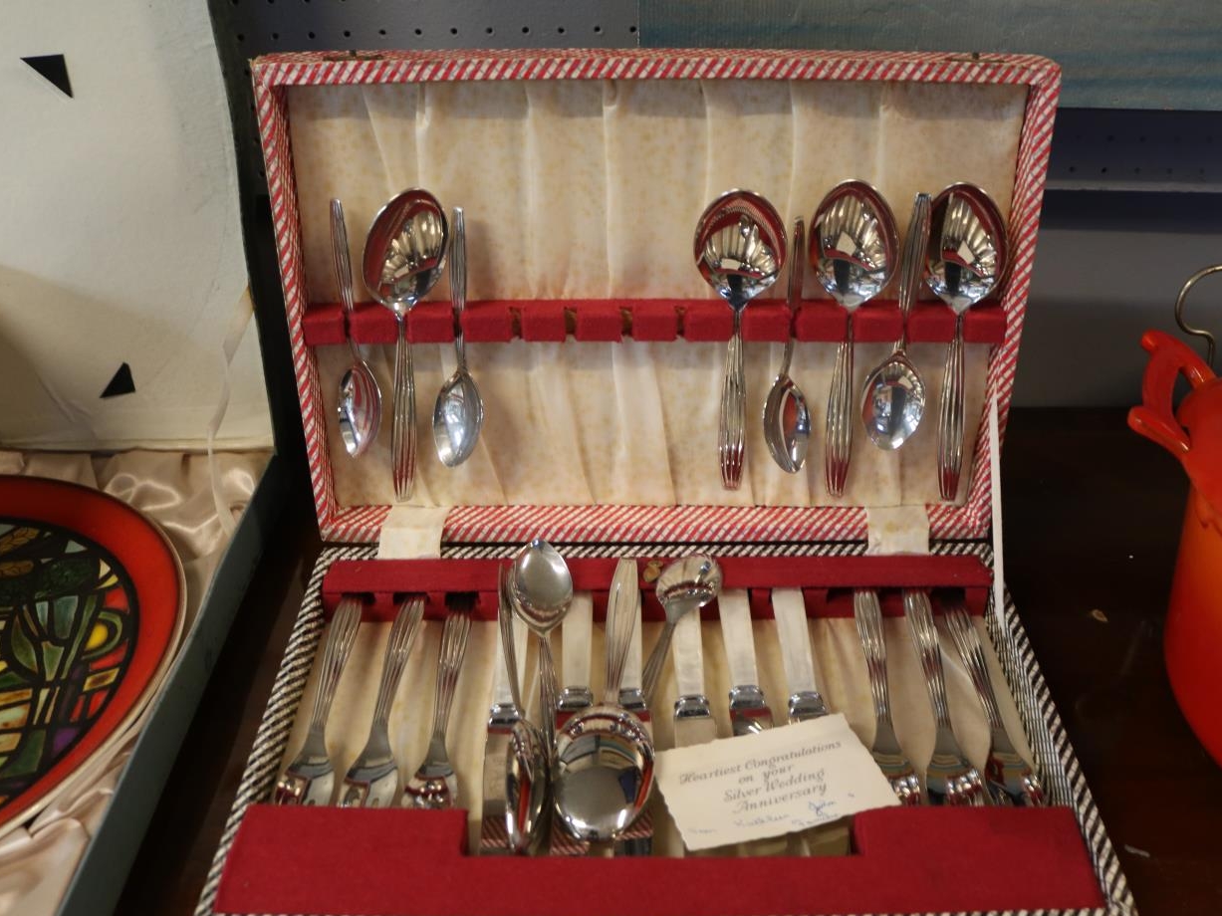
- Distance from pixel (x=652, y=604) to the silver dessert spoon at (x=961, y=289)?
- approx 24.1 centimetres
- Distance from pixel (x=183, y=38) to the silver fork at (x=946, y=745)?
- approx 54.0 centimetres
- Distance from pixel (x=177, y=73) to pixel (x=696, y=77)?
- approx 28.0 centimetres
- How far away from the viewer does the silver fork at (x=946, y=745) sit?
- About 65.5 centimetres from the camera.
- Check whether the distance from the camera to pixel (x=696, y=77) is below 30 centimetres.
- no
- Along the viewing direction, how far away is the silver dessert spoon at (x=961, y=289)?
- The silver dessert spoon at (x=961, y=289) sits about 72.3 centimetres away.
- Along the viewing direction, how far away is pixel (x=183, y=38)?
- 70.8 centimetres or so.
